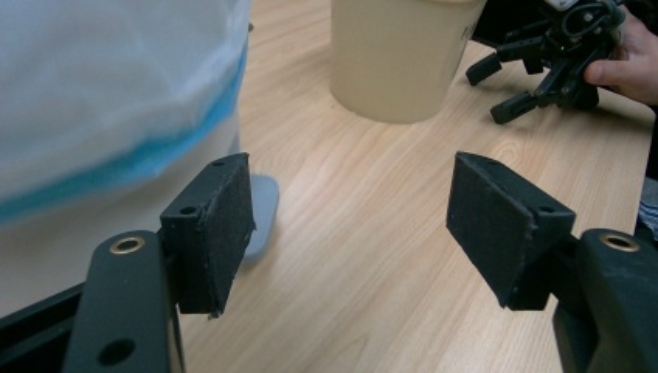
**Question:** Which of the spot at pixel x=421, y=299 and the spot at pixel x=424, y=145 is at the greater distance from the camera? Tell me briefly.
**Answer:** The spot at pixel x=424, y=145 is farther.

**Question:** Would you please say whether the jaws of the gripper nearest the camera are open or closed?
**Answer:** Open

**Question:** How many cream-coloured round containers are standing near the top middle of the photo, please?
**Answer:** There is one cream-coloured round container there.

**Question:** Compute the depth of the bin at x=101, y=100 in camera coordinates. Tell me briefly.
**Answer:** Estimated at 8.8 centimeters.

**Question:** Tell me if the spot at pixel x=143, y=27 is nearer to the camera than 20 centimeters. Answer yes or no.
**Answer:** yes

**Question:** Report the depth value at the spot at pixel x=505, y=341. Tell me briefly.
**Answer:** 21.3 centimeters or so.

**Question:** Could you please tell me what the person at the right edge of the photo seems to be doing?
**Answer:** Holding a black mechanical device

